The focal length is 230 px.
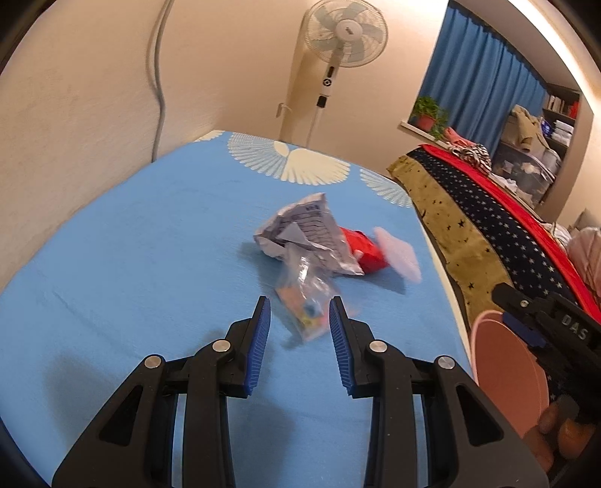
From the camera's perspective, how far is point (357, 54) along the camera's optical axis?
0.868 meters

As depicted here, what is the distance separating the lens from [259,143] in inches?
18.05

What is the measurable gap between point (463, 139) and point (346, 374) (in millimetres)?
2147

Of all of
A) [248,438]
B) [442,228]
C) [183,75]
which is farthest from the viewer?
[442,228]

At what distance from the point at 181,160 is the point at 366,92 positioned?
1336 mm

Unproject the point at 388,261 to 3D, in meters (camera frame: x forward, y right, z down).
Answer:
(0.221, 0.088, 0.016)

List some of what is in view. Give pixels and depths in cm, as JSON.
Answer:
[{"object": "blue tablecloth", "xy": [124, 262], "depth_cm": 16.0}, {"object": "crumpled silver wrapper", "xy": [308, 236], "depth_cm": 18.4}]

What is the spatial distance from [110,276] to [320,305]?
177mm

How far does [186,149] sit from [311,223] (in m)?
0.320

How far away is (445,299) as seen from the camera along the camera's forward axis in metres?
0.232

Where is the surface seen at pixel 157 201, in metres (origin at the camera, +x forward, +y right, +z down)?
(0.234, -0.170, -0.052)

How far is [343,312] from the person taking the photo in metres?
0.103

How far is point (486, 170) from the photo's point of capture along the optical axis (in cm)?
73.8

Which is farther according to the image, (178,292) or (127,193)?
(127,193)

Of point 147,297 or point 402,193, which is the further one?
point 402,193

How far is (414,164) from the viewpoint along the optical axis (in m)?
0.925

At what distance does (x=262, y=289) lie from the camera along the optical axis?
19.1 cm

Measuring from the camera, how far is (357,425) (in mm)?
116
